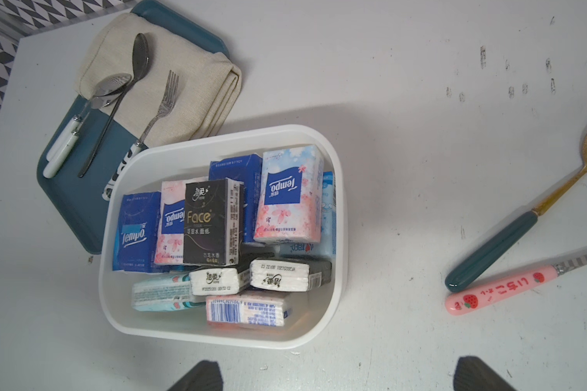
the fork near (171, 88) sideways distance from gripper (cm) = 19.0 to the left
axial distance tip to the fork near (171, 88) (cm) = 29.8
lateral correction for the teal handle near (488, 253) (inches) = 5.3 to the right
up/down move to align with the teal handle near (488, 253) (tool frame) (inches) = 1.2 down
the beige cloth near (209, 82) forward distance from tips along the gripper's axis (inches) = 10.9
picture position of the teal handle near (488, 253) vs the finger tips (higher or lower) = higher
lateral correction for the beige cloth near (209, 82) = left
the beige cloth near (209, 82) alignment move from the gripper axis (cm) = 13.1 to the left, 8.4 up
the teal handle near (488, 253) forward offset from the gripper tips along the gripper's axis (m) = 0.116
